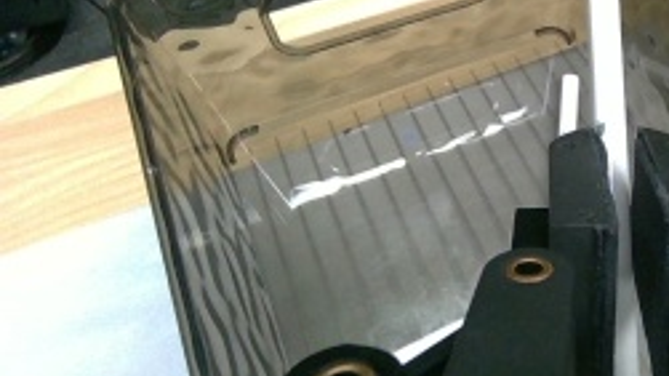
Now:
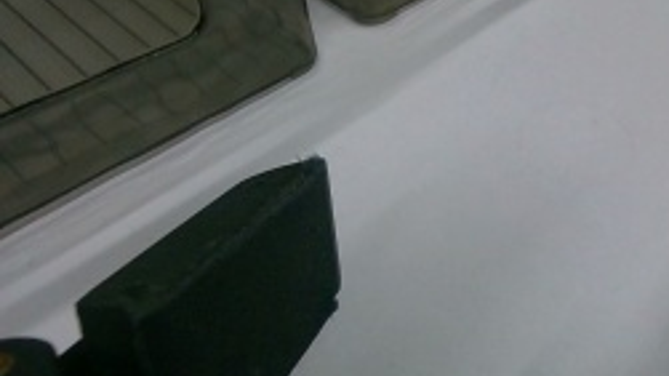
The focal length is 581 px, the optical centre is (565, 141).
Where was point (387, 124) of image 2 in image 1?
out of view
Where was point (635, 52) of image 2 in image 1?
out of view
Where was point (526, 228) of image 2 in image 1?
out of view
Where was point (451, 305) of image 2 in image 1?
out of view
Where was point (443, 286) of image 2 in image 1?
out of view
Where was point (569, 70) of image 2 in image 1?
out of view
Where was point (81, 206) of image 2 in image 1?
out of view
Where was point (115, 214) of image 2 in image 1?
out of view
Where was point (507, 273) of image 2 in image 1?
out of view
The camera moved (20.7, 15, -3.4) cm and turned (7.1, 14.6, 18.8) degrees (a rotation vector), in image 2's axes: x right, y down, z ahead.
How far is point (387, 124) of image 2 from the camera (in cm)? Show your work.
Same point in image 1: out of view, so can't triangulate
Estimated depth ≈ 19.7 cm
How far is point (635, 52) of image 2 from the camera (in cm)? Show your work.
Same point in image 1: out of view, so can't triangulate
Estimated depth ≈ 23.8 cm
